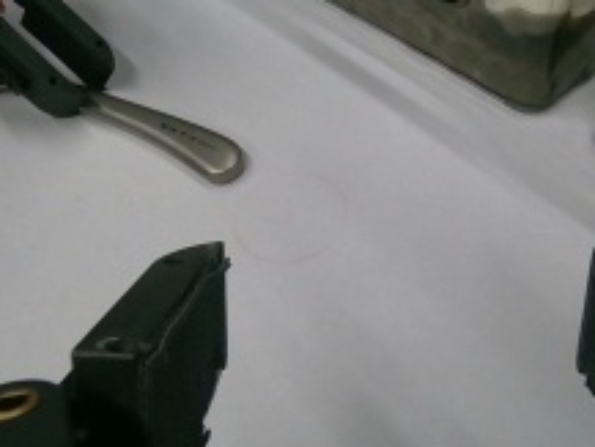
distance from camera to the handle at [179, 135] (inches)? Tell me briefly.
In this image, the depth of the handle at [179, 135] is roughly 9.2 in.
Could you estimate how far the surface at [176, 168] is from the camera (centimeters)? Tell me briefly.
The range from the camera to the surface at [176, 168] is 22.9 cm.
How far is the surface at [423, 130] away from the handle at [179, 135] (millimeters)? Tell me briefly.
As the crow flies, the surface at [423, 130] to the handle at [179, 135] is 93 mm.
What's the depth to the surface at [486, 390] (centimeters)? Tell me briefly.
The surface at [486, 390] is at a depth of 15.4 cm.
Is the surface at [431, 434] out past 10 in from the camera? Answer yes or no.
No
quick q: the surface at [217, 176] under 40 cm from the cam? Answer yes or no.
Yes
